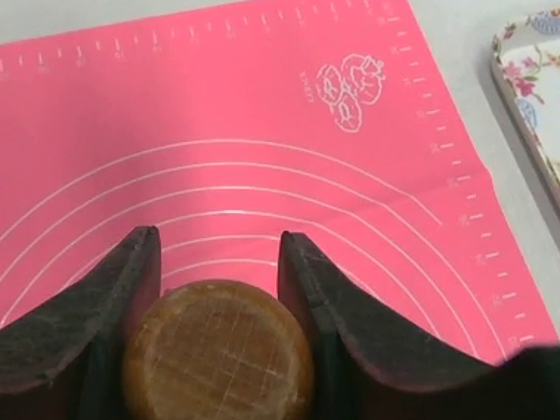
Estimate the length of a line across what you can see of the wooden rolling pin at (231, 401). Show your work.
True size ≈ 2.6 cm
Edges: (126, 401), (312, 401)
Apparent size = 312 − 126 = 186 px
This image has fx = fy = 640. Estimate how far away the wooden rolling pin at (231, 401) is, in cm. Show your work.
Depth = focal length × true size / apparent size = 640 × 2.6 / 186 = 8.9 cm
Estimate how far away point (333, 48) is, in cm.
33.7
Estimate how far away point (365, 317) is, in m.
0.093
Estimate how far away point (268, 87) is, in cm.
32.4
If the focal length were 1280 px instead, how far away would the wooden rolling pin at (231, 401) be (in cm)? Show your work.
Depth = focal length × true size / apparent size = 1280 × 2.6 / 186 = 17.9 cm
